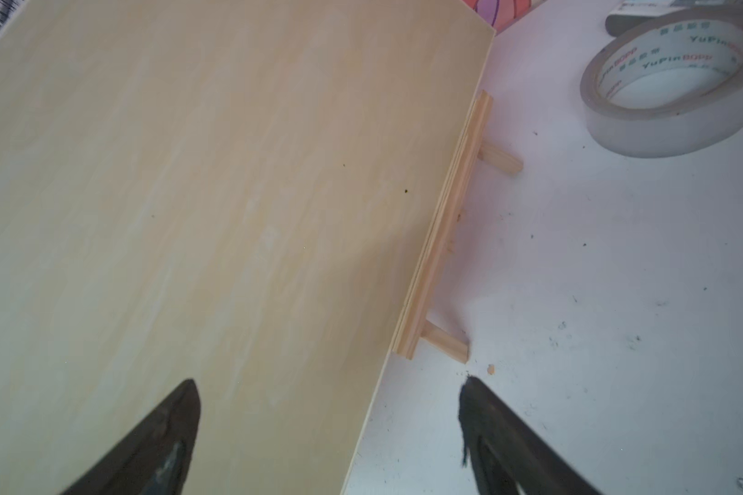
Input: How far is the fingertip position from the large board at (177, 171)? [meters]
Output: 0.156 meters.
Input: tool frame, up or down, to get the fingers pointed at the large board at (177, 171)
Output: Up.
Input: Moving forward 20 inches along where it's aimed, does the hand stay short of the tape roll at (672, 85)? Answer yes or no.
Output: No.
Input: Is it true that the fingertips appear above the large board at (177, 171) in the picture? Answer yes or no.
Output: No.
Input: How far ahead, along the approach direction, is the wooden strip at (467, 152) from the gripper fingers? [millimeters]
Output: 208 millimeters.
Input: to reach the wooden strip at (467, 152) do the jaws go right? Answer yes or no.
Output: Yes.
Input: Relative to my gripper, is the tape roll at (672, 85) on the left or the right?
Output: Right.
